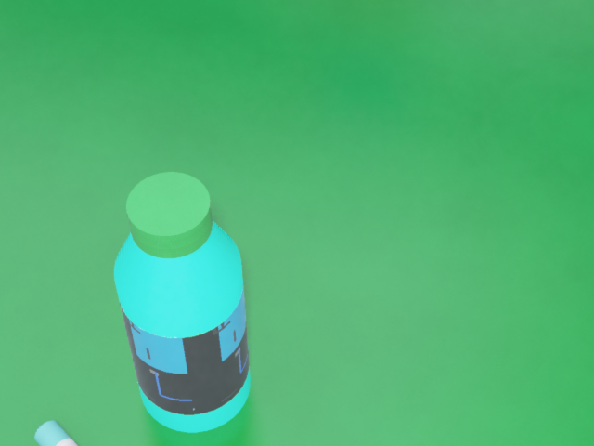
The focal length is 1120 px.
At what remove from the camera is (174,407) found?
465 mm

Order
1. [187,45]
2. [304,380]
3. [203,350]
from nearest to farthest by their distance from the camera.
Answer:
[203,350] < [304,380] < [187,45]

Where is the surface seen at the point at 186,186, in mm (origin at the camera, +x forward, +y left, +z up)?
(405, 40, 13)

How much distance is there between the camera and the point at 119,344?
0.509m

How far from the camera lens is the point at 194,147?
586 millimetres

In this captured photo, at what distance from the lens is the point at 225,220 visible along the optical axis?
0.554 meters

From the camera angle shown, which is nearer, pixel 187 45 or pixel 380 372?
pixel 380 372

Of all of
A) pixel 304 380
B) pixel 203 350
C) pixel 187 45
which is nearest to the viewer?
pixel 203 350

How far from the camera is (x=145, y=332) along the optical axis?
1.398 ft

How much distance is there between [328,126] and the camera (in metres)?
0.594

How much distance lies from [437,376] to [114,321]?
150 millimetres

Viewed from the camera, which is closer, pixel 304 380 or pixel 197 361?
pixel 197 361

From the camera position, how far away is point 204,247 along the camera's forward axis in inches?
16.05

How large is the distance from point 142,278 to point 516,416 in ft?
0.590

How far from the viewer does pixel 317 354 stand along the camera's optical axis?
505 millimetres

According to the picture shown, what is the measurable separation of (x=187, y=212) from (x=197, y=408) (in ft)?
0.346

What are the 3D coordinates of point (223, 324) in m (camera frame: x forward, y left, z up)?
(0.429, 0.028, -0.039)

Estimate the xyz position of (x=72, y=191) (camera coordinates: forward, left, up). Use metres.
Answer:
(0.567, 0.114, 0.016)

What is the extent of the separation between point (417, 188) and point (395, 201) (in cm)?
1.4

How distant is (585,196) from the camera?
0.562m

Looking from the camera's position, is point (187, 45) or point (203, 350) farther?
point (187, 45)

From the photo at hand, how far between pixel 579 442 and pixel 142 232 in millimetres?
212
